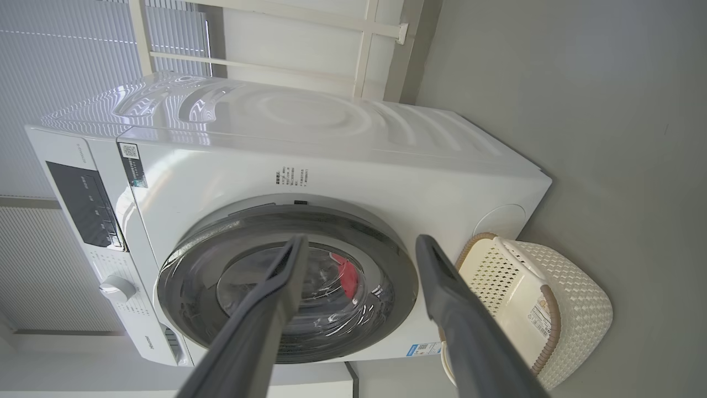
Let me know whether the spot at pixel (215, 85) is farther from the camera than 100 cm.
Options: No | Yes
No

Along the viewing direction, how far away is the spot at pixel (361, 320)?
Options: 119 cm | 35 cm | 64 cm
64 cm

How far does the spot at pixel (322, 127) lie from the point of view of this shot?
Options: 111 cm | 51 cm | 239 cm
51 cm

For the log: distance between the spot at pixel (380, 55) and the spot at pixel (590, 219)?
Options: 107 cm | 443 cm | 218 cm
107 cm

